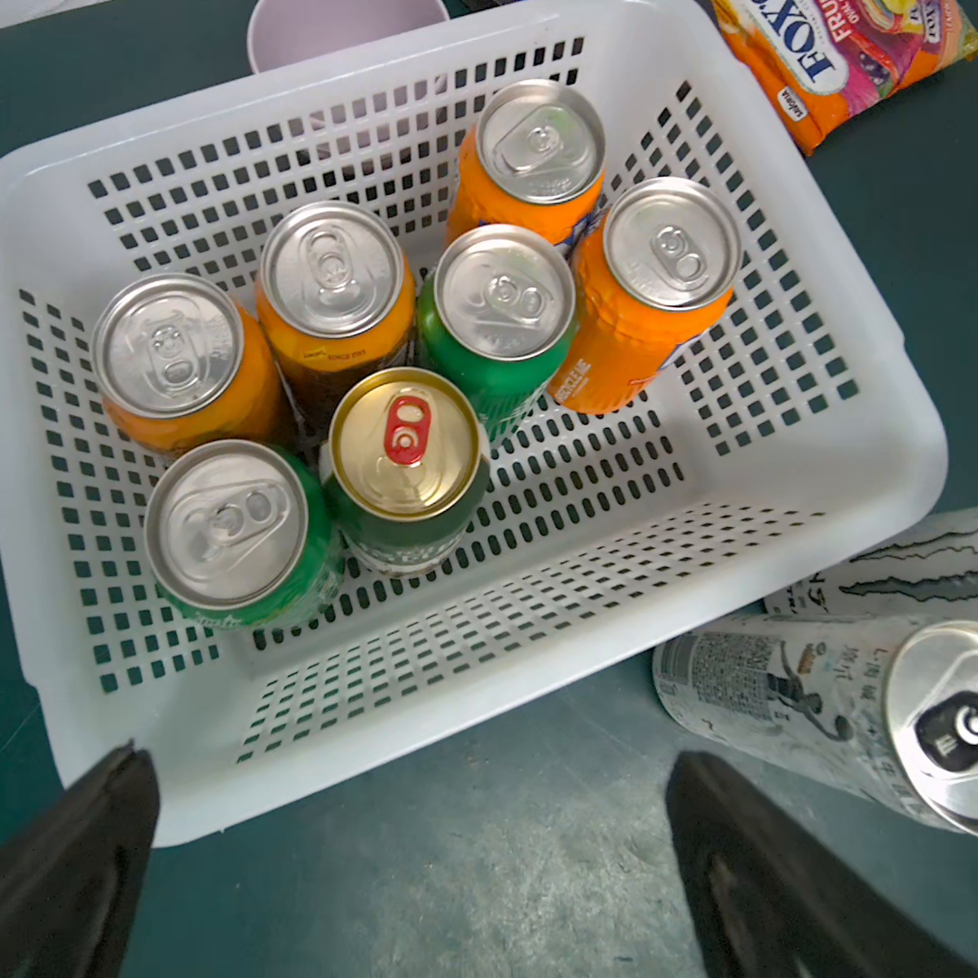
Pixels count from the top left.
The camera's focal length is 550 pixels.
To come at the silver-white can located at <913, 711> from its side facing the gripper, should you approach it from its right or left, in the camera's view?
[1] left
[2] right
1
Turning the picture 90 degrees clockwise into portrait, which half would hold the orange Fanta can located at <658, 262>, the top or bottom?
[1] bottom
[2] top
1
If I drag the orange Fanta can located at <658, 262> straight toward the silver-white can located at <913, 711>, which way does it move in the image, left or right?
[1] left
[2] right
2
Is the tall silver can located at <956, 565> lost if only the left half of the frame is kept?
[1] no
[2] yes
2
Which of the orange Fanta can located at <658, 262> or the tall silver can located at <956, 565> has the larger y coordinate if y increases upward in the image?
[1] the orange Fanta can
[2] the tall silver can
1
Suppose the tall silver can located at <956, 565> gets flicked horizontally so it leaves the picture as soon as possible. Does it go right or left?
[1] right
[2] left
1
